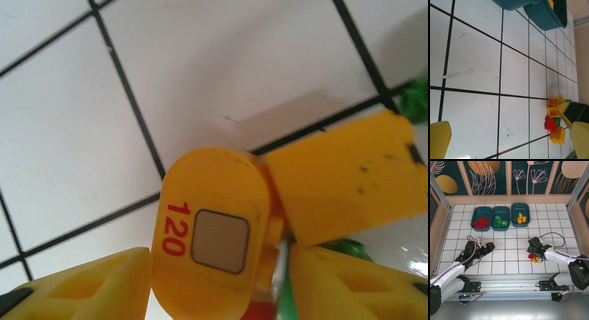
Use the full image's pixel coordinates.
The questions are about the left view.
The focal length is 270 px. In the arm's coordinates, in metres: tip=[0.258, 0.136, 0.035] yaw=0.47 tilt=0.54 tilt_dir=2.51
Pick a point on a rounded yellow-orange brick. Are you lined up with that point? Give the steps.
Rounded yellow-orange brick: at (207, 227)
Going straight down, the gripper lands at: (219, 260)
Error right in the picture ≈ -0.002 m
Error up in the picture ≈ 0.013 m
Picture right, in the arm's axes = (cos(yaw), sin(yaw)) = (cos(0.47), sin(0.47)) = (0.892, 0.453)
Picture up, in the arm's axes = (-sin(yaw), cos(yaw)) = (-0.453, 0.892)
Move = error right × picture right + error up × picture up = -0.002 × (0.892, 0.453) + 0.013 × (-0.453, 0.892) = (-0.008, 0.011) m
Goal = tip + move = (0.258, 0.136) + (-0.008, 0.011) = (0.250, 0.147) m
Distance to move = √((-0.008)² + 0.011²) = 0.014 m
Lined up (within 0.02 m)? 0.014 < 0.02, so yes
